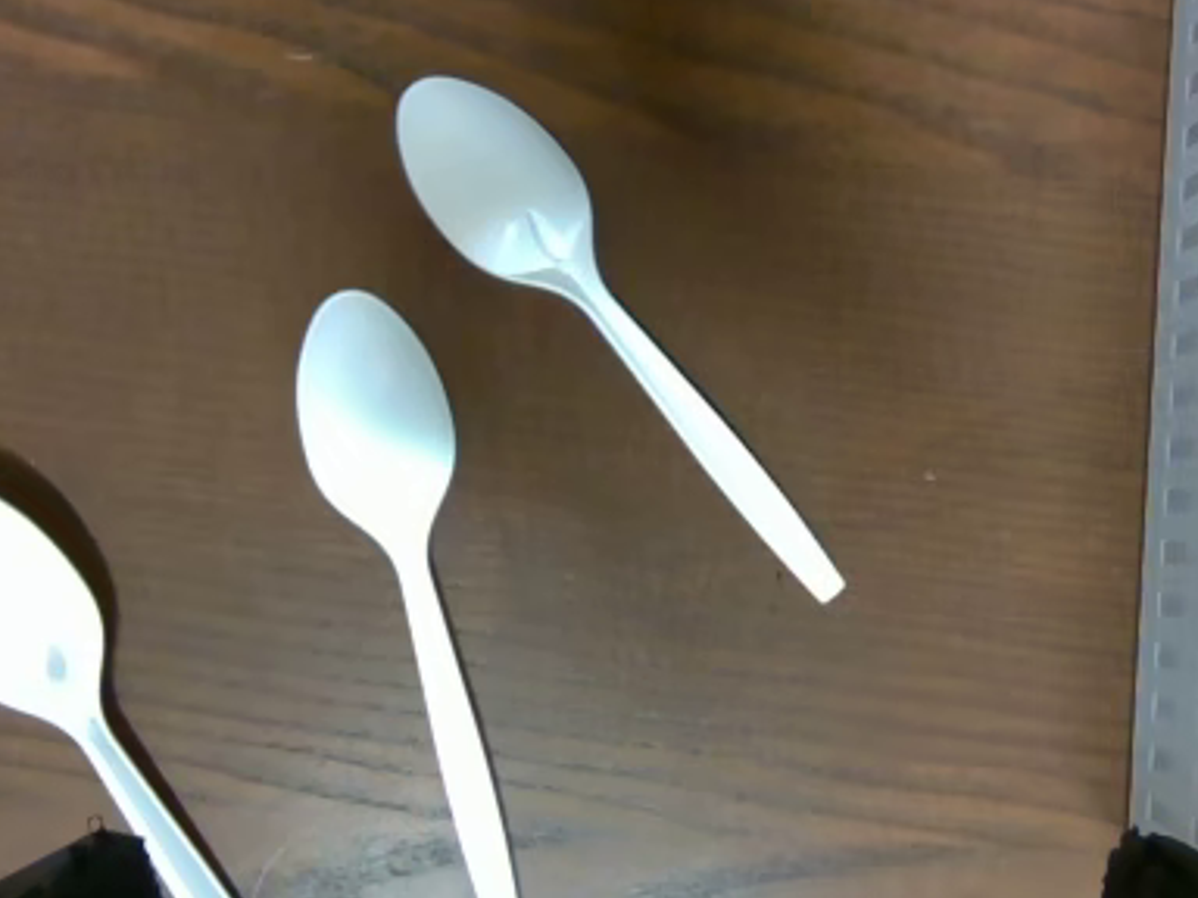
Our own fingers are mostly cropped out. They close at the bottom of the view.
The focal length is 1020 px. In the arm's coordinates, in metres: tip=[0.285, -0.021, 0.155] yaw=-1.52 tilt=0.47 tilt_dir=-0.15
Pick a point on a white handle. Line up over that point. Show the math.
White handle: pixel (457, 731)
Spot straight below the gripper: (550, 666)
Offset right in the picture: about -0.024 m
Offset up in the picture: about -0.017 m
Picture right, in the arm's axes = (cos(yaw), sin(yaw)) = (cos(-1.52), sin(-1.52)) = (0.051, -0.999)
Picture up, in the arm's axes = (-sin(yaw), cos(yaw)) = (0.999, 0.051)
Move = offset right * picture right + offset up * picture up = -0.024 * (0.051, -0.999) + (-0.017) * (0.999, 0.051) = (-0.018, 0.023) m
Target = tip + move = (0.285, -0.021) + (-0.018, 0.023) = (0.267, 0.002) m
Length of the move = sqrt((-0.018)^2 + 0.023^2) = 0.029 m
Already lined up (within 0.02 m)? 0.029 >= 0.02, so no
